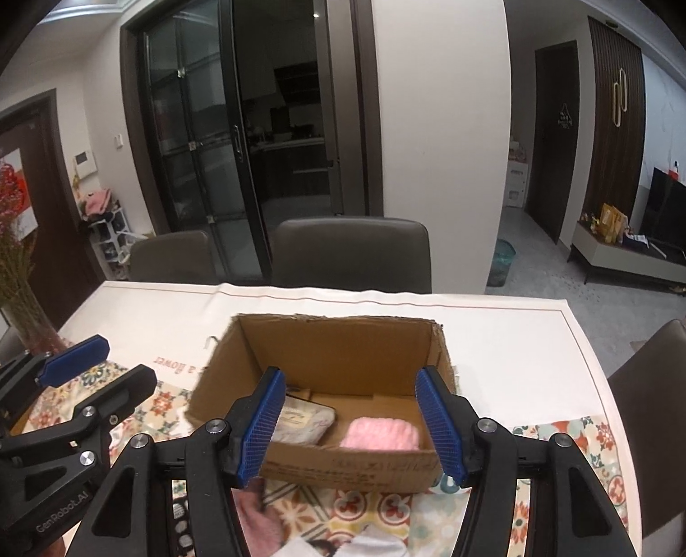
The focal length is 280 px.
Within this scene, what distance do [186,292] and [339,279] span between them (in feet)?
1.30

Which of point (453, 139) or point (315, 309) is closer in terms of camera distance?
point (315, 309)

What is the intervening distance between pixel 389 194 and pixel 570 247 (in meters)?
1.91

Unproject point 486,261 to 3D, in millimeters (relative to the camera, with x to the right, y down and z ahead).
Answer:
(766, -103, 1345)

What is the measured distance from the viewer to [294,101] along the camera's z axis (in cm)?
294.1

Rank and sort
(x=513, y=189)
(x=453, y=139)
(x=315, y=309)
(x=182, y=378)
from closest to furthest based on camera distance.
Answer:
(x=182, y=378) → (x=315, y=309) → (x=453, y=139) → (x=513, y=189)

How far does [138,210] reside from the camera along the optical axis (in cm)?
154.1

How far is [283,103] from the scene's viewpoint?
296.1cm

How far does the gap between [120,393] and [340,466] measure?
0.558ft

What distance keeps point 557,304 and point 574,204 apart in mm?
2155

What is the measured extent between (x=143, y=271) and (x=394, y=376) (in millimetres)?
820

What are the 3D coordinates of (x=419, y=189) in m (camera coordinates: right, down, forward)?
(0.351, -0.419, 1.218)

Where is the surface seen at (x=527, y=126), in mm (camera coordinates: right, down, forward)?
(2200, -1895, 2444)

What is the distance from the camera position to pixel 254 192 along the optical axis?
4.826ft

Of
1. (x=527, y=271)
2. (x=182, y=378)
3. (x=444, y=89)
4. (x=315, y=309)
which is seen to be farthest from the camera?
(x=527, y=271)

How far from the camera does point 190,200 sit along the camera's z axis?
1.60 meters

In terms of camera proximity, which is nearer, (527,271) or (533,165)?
(527,271)

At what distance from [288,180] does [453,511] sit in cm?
351.5

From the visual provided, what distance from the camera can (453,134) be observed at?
3.386ft

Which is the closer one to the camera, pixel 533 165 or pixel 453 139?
pixel 453 139

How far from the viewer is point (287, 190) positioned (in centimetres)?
335.7

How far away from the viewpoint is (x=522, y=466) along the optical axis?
0.06m

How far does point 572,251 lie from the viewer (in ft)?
5.97
